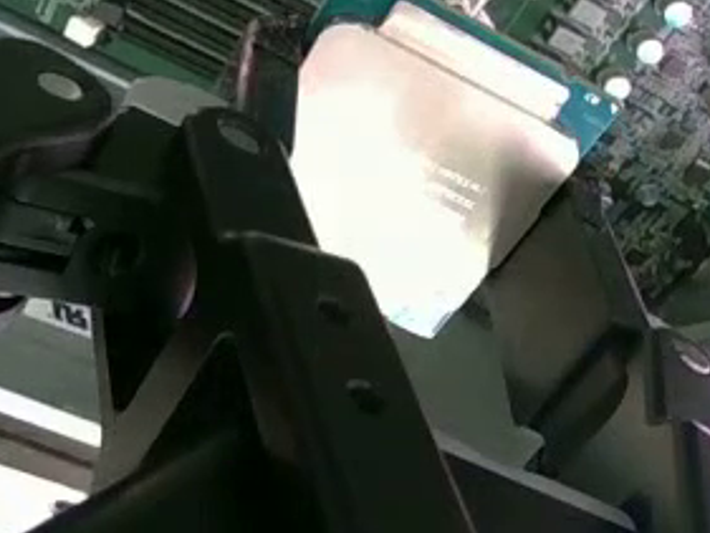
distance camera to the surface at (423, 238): 0.155 metres.
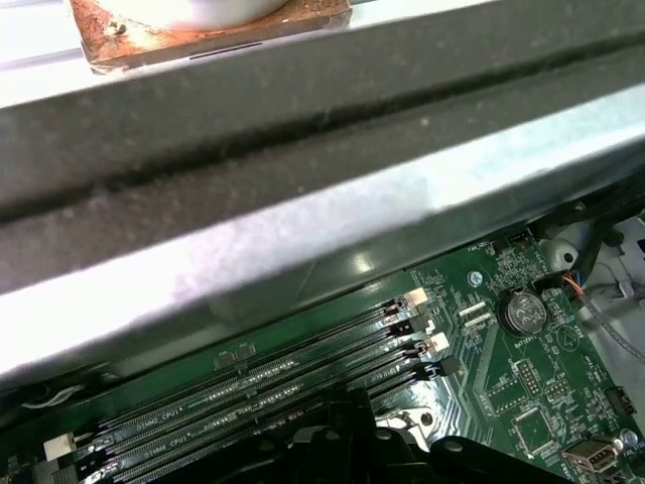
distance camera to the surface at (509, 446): 0.175 metres.
